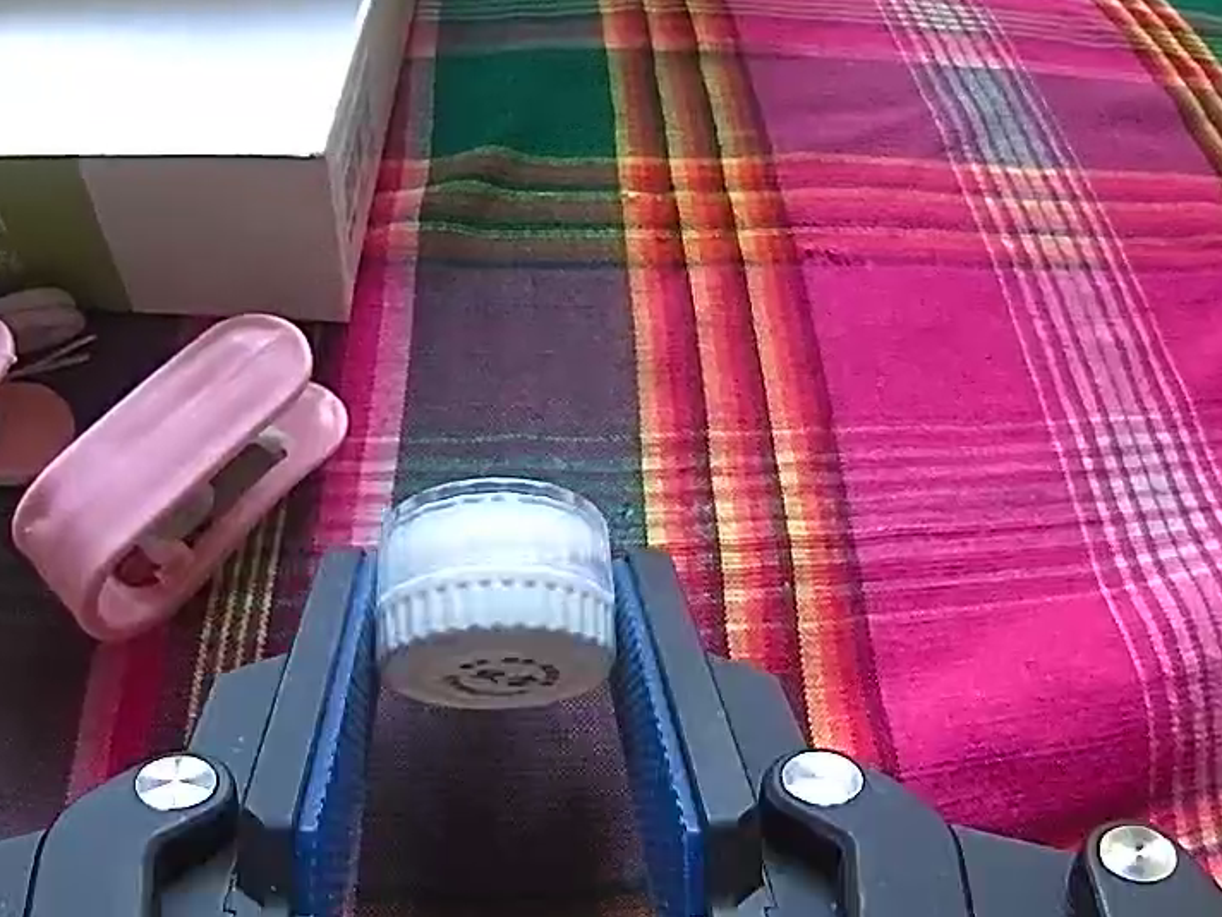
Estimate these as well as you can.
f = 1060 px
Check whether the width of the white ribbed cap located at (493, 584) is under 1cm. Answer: Nope
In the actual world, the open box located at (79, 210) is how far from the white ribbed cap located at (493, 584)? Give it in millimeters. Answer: 91mm
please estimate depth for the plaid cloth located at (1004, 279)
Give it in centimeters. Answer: 18cm
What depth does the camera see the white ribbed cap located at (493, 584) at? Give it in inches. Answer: 4in
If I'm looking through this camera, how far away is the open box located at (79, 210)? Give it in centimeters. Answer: 15cm
